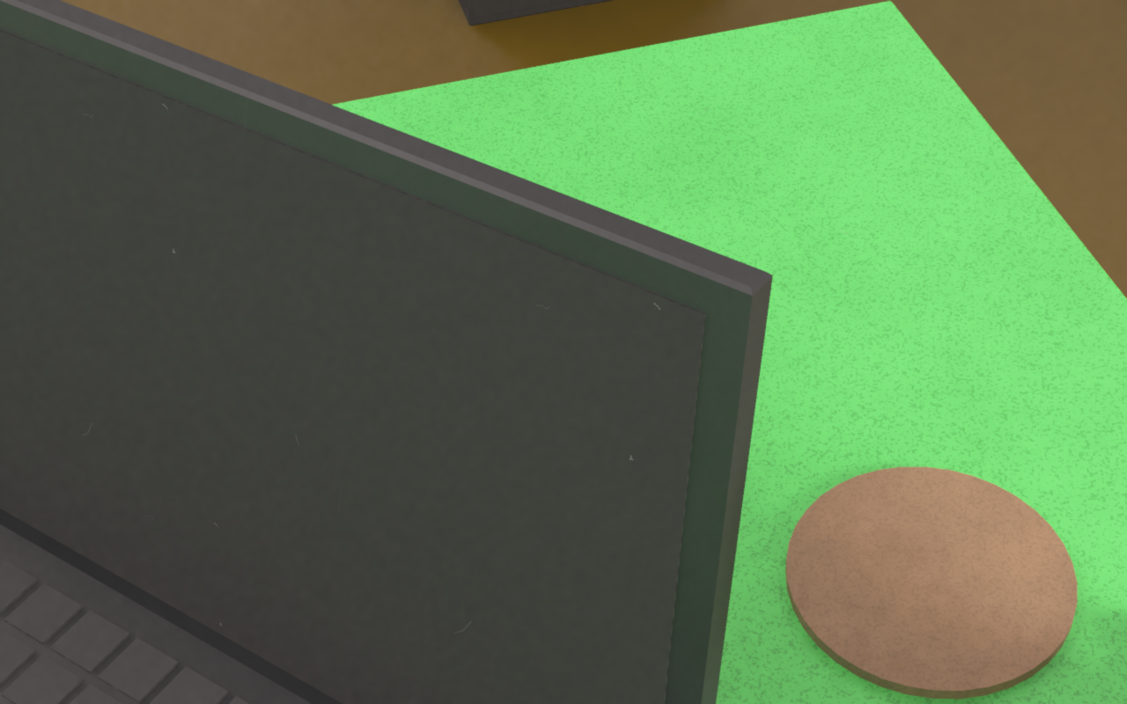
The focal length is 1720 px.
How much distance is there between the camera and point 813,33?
0.736 m

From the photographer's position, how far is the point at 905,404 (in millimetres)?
573

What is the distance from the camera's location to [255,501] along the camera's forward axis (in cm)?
44.1

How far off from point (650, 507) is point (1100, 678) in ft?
0.655

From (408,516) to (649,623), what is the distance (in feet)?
0.218

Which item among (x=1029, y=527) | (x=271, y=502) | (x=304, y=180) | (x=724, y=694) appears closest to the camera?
(x=304, y=180)

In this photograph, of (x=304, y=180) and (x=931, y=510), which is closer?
(x=304, y=180)

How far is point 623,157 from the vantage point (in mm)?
676

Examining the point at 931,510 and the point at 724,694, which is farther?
the point at 931,510

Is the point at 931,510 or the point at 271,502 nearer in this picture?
the point at 271,502

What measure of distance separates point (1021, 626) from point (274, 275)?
248 millimetres

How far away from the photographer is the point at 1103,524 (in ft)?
1.746

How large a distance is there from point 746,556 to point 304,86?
1.794 meters

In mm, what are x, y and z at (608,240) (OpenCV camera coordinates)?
(9, -21, 326)

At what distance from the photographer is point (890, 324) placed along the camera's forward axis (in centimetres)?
60.1

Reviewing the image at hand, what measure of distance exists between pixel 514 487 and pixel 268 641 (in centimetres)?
12.9

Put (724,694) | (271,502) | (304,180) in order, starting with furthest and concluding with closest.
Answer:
(724,694), (271,502), (304,180)

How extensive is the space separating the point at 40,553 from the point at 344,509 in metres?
0.148

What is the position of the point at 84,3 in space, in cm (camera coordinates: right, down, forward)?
(-66.9, -48.6, 239.4)

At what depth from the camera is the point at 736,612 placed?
0.512 meters

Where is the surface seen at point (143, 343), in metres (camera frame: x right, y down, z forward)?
(-0.106, -0.002, 0.433)

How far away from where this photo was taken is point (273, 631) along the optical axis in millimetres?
469

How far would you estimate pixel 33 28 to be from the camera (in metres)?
0.394
